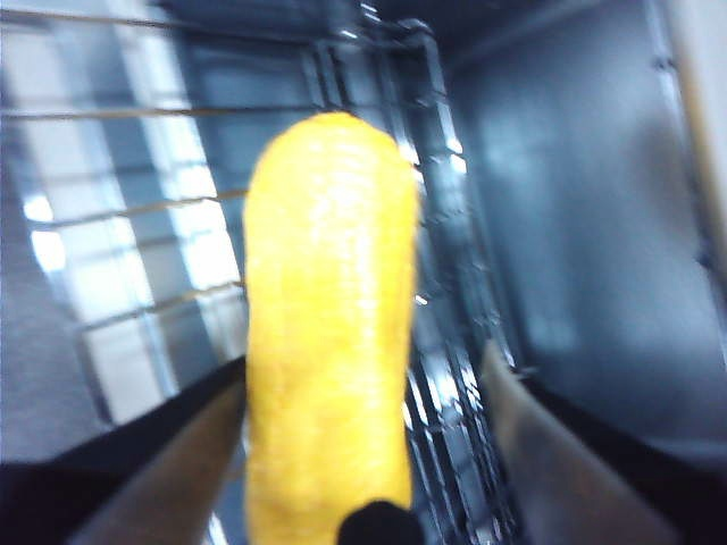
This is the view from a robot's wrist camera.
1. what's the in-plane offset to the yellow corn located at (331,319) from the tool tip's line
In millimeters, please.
left by 10; up by 23
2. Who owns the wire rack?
I can't tell who owns it from the photo.
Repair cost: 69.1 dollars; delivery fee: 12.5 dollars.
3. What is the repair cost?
69.1 dollars
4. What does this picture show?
A blurry close-up shows a yellow object that looks like an ear of corn between dark gripper fingers, with a metal wire rack behind it.
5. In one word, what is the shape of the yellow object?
Cylindrical
